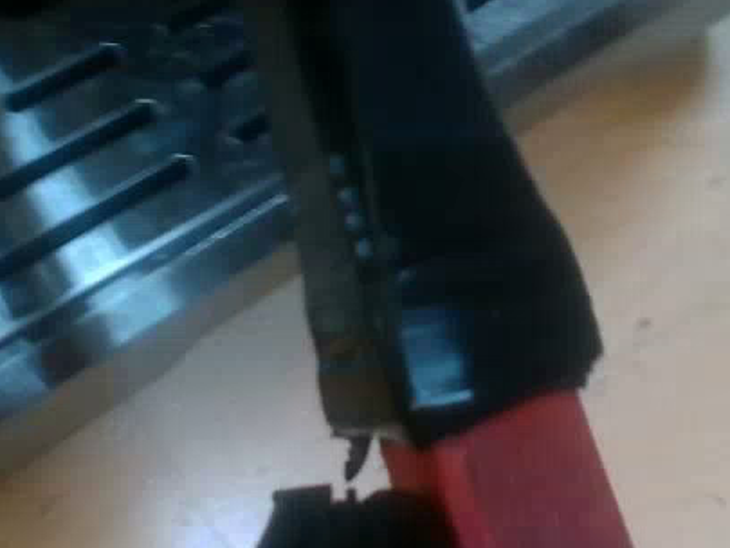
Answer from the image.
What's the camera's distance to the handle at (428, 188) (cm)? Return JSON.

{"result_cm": 11.3}

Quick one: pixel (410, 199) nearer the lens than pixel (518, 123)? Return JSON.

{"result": true}

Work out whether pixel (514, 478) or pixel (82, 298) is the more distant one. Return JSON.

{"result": "pixel (82, 298)"}

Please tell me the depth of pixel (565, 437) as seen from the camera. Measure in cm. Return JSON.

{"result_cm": 10.3}

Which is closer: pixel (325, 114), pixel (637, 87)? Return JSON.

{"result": "pixel (325, 114)"}

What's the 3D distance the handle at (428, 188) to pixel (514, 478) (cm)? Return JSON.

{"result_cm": 3.1}

